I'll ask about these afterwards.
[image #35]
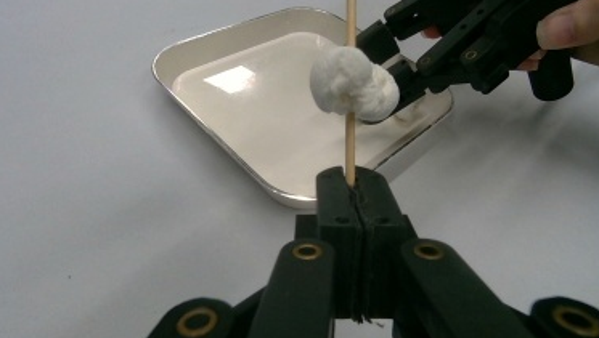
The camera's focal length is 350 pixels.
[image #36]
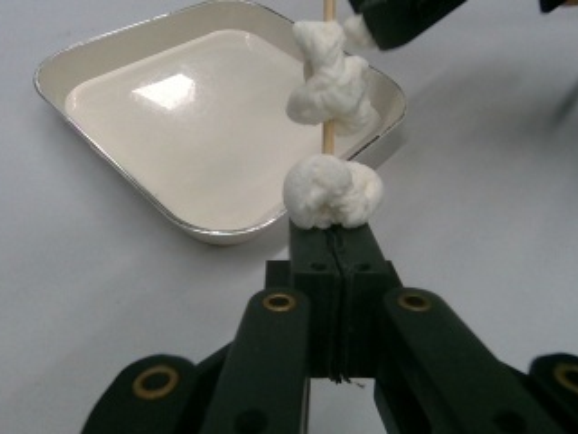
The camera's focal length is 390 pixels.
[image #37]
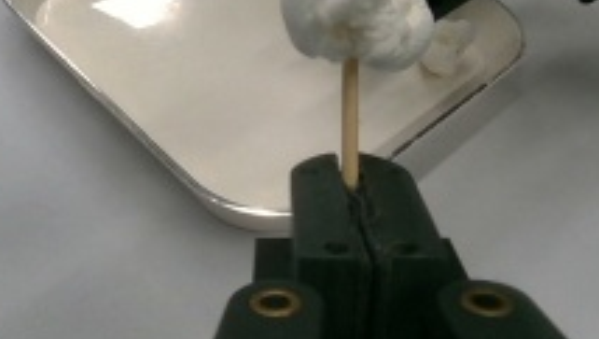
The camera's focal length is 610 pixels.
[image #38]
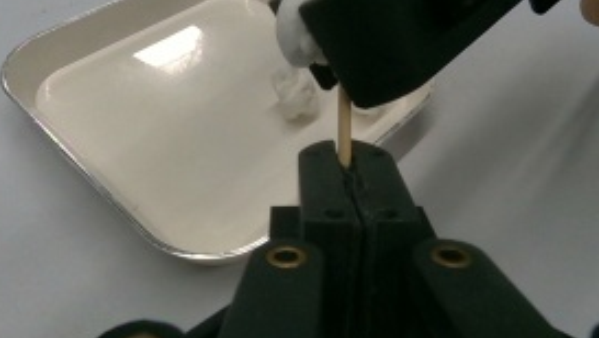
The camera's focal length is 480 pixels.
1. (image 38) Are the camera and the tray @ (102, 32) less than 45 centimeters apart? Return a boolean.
True
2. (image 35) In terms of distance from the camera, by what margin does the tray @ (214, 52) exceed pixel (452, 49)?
8 centimeters.
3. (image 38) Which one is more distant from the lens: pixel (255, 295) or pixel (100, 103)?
Pixel (100, 103).
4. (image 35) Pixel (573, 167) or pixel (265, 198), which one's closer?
Pixel (265, 198).
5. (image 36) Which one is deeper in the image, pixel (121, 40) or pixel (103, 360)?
Pixel (121, 40).
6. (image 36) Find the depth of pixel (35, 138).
19 centimeters.
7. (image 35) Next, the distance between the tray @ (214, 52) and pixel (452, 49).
16 centimeters.
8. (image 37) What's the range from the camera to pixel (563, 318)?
17 centimeters.
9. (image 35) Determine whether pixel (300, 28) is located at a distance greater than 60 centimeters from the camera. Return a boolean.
False
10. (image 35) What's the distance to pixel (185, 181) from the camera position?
18 centimeters.
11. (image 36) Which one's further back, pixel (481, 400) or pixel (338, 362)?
Pixel (338, 362).
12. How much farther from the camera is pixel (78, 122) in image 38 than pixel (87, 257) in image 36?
5 centimeters.
